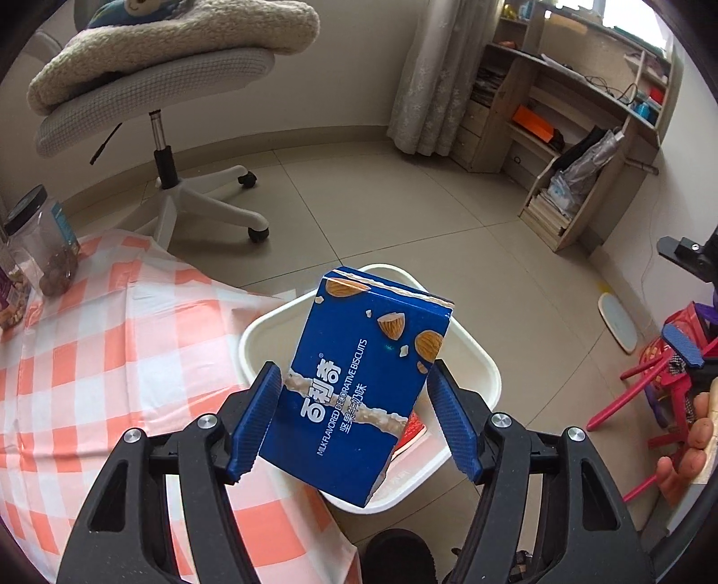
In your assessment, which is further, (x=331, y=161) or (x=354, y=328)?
(x=331, y=161)

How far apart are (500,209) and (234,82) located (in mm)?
1101

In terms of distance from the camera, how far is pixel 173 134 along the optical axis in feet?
2.669

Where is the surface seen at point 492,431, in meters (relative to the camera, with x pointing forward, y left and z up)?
(0.069, -0.042, -0.041)

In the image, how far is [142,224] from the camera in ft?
1.941

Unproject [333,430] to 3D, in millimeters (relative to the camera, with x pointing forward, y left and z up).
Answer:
(103, 8, -54)

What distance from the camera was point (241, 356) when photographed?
248mm

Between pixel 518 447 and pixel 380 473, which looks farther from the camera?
pixel 380 473

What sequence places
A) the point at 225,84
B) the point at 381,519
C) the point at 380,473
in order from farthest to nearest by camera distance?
the point at 381,519 > the point at 225,84 > the point at 380,473

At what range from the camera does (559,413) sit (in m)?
0.510

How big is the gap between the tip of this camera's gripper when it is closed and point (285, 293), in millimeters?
526

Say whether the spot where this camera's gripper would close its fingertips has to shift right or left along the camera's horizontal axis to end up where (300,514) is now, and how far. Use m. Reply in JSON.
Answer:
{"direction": "left", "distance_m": 0.046}

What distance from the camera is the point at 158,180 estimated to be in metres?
0.733

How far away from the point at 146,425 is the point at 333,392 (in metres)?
0.224

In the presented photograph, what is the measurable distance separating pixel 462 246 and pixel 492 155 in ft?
2.575

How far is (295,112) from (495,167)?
107.8cm

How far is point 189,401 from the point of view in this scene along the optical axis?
0.215 m

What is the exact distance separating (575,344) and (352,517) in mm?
786

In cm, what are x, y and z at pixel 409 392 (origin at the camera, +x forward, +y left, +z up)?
(10.0, -2.1, -3.6)

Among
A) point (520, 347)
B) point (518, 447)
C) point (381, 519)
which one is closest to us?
point (518, 447)

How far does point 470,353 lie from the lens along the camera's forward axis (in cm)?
29.3

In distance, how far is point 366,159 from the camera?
1.113 meters

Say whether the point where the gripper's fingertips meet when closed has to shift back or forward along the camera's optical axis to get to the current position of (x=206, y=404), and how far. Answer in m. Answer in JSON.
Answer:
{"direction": "forward", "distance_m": 0.086}

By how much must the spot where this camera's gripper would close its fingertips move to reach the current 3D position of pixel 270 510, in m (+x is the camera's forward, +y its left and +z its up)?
(0.040, 0.068, -0.141)

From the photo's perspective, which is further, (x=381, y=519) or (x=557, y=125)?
(x=557, y=125)

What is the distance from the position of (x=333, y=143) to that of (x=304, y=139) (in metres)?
0.147

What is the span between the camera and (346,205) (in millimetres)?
873
